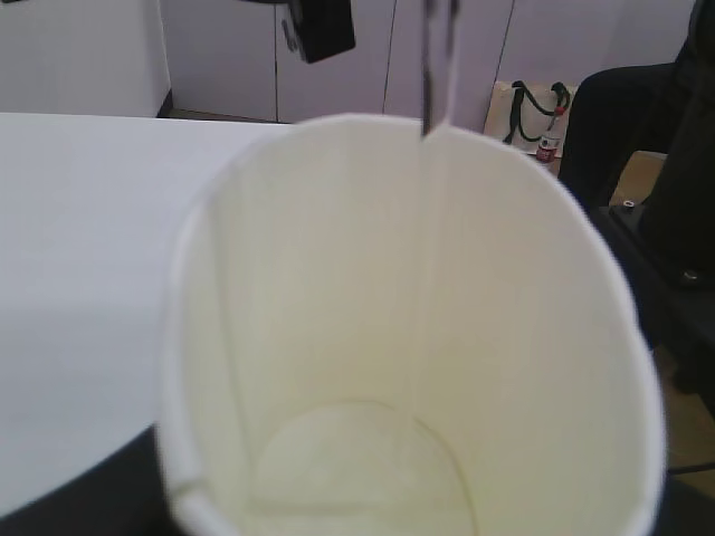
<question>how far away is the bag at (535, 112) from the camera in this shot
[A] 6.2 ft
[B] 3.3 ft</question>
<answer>A</answer>
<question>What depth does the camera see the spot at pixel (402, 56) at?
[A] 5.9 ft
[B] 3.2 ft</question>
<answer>A</answer>
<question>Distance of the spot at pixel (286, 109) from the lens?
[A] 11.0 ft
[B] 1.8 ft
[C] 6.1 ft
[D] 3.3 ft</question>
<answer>C</answer>
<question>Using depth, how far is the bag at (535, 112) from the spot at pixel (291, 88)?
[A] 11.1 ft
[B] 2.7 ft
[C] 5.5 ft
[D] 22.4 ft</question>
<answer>B</answer>
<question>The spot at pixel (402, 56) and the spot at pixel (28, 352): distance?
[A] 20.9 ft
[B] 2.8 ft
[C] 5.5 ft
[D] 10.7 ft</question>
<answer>C</answer>
